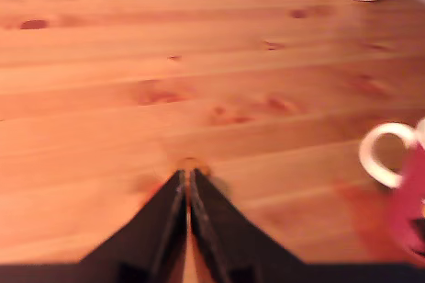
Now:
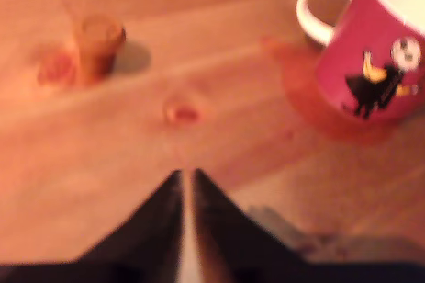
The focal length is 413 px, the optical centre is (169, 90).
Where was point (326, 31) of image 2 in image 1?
[392, 177]
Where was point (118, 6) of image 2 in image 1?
[206, 149]
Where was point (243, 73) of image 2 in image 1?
[315, 211]
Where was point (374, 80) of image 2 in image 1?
out of view
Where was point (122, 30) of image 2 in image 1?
[208, 168]
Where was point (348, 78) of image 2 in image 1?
[413, 222]
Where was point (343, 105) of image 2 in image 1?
[411, 247]
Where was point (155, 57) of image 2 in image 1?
[235, 191]
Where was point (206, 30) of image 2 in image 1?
[280, 171]
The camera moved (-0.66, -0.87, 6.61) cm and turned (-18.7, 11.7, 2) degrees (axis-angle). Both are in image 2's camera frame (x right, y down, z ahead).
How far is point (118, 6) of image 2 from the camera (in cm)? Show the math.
Match in image 1: (206, 149)
Lens distortion: small
Without the rotation = (206, 149) rotated by (18.7, -11.7, -2) degrees = (120, 13)
Shift in y = 13 − 6 = 7 px, too small to triangulate
Estimated depth ≈ 30.4 cm
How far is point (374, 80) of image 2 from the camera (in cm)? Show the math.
Match in image 1: out of view, so can't triangulate
Estimated depth ≈ 25.2 cm
